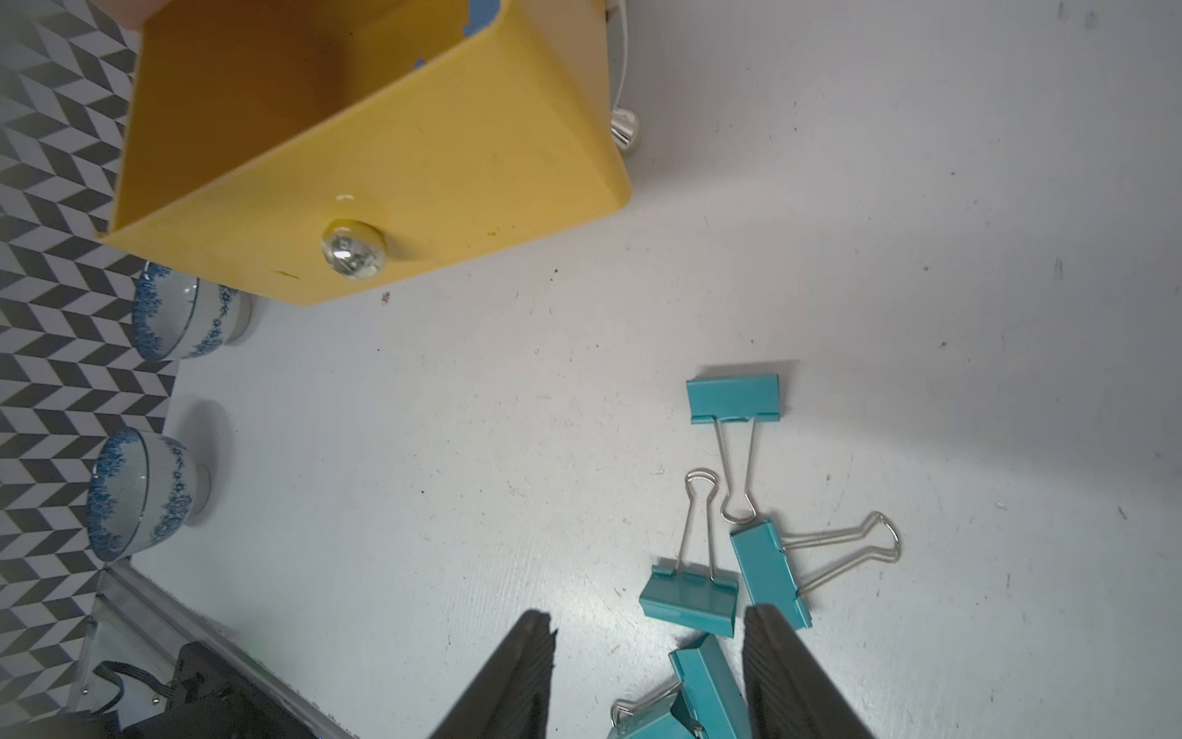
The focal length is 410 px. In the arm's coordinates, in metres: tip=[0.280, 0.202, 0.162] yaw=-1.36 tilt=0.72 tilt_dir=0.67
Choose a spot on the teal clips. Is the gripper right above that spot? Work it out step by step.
Teal clips: pixel (736, 396)
Going straight down, the gripper lands at: (711, 523)
Gap right in the image ≈ 0.018 m
Gap up in the image ≈ 0.064 m
Image right, in the arm's axes = (cos(yaw), sin(yaw)) = (cos(-1.36), sin(-1.36)) = (0.209, -0.978)
Image up, in the arm's axes = (-sin(yaw), cos(yaw)) = (0.978, 0.209)
Move = gap right × image right + gap up × image up = 0.018 × (0.209, -0.978) + 0.064 × (0.978, 0.209) = (0.066, -0.004) m
Target = tip + move = (0.280, 0.202) + (0.066, -0.004) = (0.346, 0.198) m
Length of the move = √(0.066² + (-0.004)²) = 0.066 m
Lined up (within 0.02 m)? 0.066 ≥ 0.02, so no
